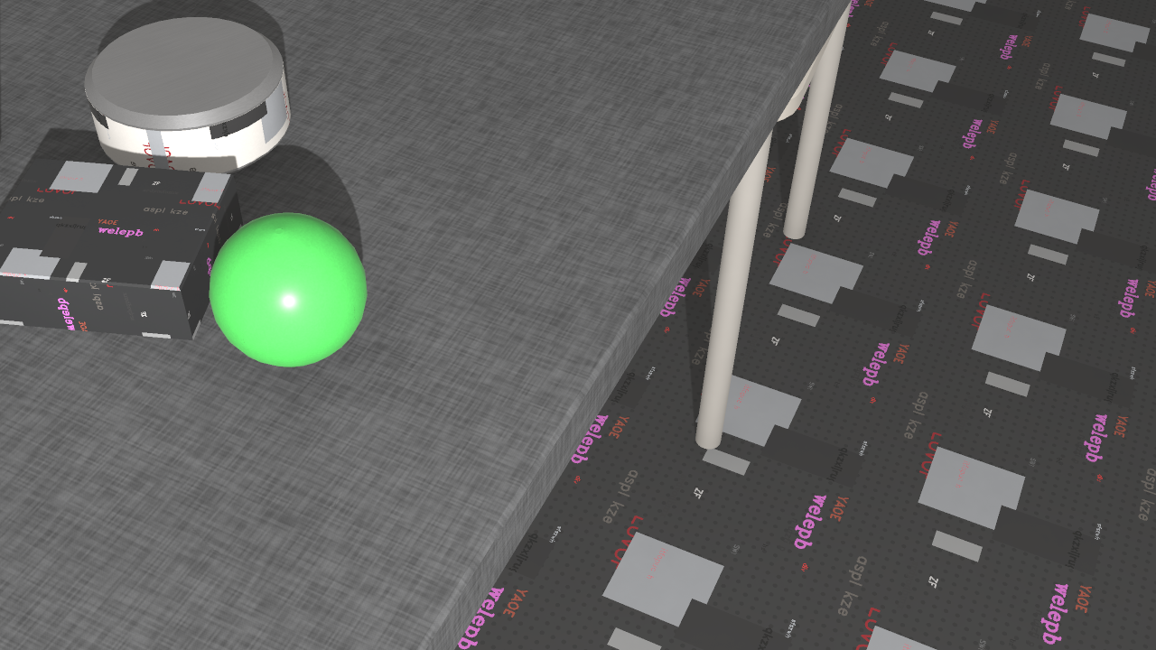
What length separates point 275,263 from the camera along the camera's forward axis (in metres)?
0.45

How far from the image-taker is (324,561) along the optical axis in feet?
1.41

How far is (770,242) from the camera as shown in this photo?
1668 millimetres

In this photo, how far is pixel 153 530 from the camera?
1.427 ft

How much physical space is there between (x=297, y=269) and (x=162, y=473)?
85 millimetres

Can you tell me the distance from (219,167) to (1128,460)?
3.841 ft

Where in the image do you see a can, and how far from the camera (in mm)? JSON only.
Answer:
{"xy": [189, 96], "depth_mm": 552}

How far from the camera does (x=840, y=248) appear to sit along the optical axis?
5.458 ft

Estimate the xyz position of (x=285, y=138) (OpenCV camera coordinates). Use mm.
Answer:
(-133, -85, 591)

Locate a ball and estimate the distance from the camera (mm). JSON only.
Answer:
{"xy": [287, 290], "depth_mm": 451}

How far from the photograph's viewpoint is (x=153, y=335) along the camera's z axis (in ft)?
1.63

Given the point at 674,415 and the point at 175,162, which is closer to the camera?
the point at 175,162

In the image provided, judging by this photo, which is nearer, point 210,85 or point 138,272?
point 138,272

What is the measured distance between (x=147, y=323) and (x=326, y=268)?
0.278ft

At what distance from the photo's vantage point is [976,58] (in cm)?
199.0

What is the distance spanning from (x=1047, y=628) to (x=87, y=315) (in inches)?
41.47

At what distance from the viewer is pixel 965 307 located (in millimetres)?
1593

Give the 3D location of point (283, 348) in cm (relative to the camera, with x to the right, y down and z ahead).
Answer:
(-10.4, 0.8, 46.0)

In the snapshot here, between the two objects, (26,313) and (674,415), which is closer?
(26,313)
